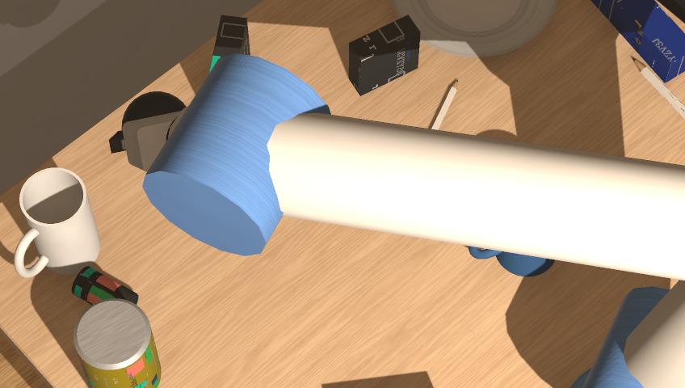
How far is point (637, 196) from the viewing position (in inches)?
47.81

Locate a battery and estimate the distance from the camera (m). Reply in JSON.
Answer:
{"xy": [99, 288], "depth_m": 1.705}

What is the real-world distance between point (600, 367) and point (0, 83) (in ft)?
3.17

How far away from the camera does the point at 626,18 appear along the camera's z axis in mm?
1855

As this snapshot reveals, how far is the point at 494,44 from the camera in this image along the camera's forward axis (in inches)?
73.47

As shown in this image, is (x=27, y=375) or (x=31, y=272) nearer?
(x=31, y=272)

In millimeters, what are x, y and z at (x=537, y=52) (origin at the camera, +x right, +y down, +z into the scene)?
(218, -157, 1876)

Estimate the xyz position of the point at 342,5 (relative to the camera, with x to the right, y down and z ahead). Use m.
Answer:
(0.000, -0.214, 1.906)

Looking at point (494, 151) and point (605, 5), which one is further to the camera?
point (605, 5)

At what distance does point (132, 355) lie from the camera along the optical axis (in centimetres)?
158.7

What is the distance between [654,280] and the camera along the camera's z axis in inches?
68.67

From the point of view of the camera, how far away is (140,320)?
1.60m

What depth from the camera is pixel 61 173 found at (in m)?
1.69

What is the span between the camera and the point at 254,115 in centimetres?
128.6

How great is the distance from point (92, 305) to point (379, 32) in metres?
0.44

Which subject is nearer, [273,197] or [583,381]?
[273,197]

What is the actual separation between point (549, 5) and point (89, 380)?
66.8cm

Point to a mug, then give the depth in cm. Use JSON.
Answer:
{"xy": [63, 238], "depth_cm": 167.7}

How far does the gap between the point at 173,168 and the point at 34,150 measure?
3.527 ft
